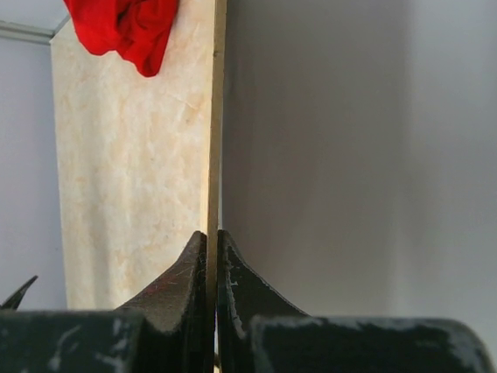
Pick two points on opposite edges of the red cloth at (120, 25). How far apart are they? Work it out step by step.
Real span ≈ 12.0 cm
Edge pixels: (74, 25), (171, 25)
Span in the image = 171 − 74 = 97 px
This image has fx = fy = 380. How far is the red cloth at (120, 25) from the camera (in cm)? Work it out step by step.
Depth = focal length × real span ÷ span in the image = 380 × 12.0 ÷ 97 = 47.0 cm
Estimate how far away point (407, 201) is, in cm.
25.7
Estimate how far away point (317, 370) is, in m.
0.030
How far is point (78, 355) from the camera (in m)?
0.031
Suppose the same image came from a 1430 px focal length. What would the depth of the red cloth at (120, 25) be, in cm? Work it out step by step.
Depth = focal length × real span ÷ span in the image = 1430 × 12.0 ÷ 97 = 176.9 cm
